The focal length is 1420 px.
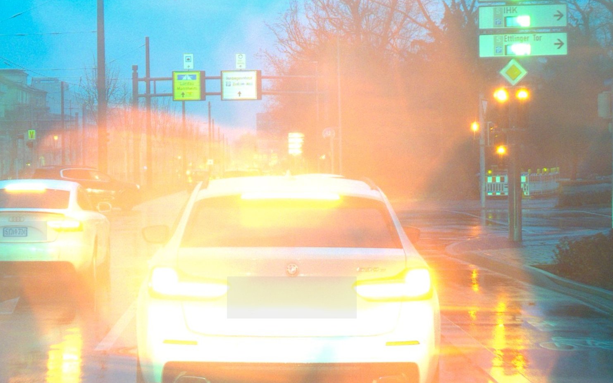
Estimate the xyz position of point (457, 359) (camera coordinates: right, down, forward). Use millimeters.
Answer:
(813, 899, 7651)

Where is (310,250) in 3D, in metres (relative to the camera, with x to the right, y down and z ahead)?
(0.02, 0.32, 7.63)

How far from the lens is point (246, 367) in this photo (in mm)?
7529

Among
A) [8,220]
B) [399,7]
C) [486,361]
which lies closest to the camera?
[486,361]

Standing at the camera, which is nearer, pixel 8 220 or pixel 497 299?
pixel 497 299

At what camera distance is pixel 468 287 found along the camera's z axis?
7636mm

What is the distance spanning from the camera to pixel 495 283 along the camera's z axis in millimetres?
7586

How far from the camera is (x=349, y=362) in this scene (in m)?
7.56

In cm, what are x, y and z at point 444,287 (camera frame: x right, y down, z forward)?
(78, 54, 794)

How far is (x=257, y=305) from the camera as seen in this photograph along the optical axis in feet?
24.8

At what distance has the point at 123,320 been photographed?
7555 millimetres

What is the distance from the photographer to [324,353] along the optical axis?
757cm

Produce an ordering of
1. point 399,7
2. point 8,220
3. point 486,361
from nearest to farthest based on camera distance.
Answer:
point 486,361, point 8,220, point 399,7

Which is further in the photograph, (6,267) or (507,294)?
(6,267)

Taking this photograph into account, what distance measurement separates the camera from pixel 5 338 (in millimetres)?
17236

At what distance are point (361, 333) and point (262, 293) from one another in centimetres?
57

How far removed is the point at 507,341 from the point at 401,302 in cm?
60

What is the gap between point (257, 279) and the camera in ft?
24.9

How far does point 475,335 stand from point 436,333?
21cm

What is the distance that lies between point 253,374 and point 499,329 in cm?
134

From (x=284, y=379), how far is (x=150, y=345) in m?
0.74

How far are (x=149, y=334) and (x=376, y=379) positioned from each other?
1.24 metres
